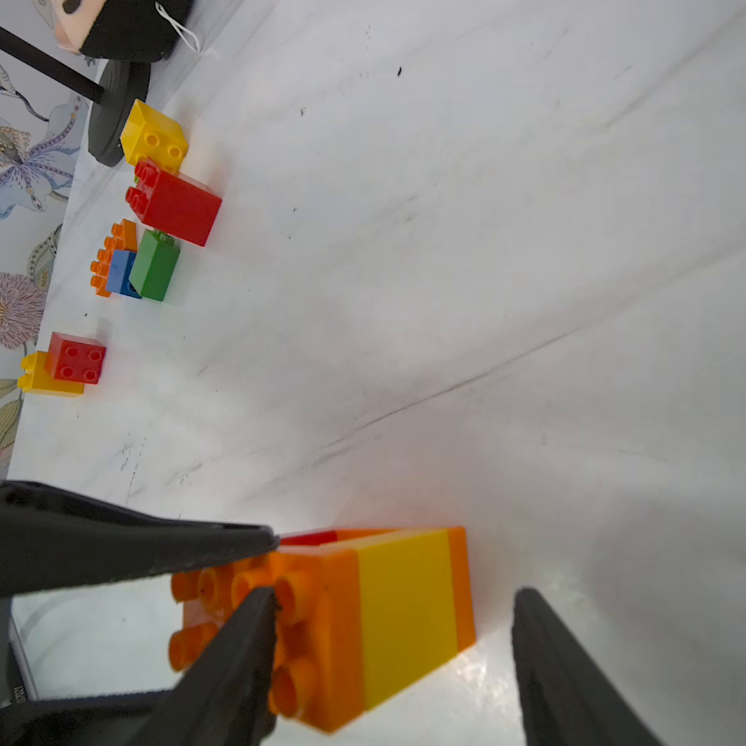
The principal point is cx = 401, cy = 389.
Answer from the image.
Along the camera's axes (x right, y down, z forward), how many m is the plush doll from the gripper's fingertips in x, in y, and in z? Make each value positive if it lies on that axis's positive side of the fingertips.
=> (-0.224, -0.294, 0.233)
